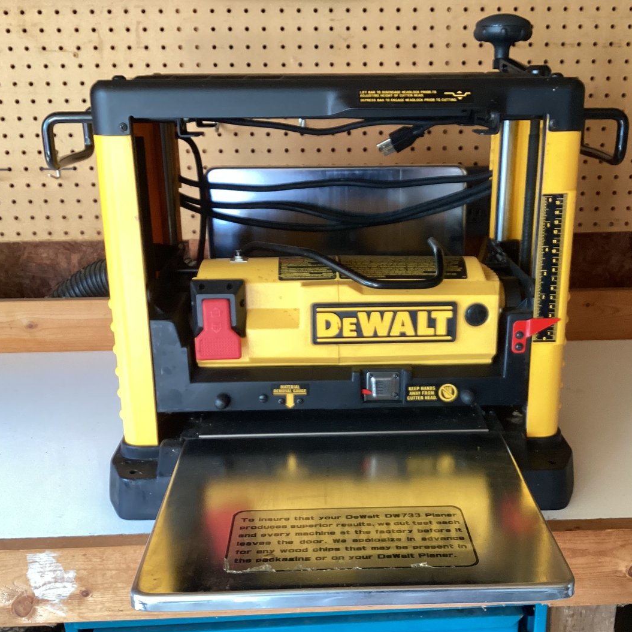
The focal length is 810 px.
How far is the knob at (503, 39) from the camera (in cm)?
82.5
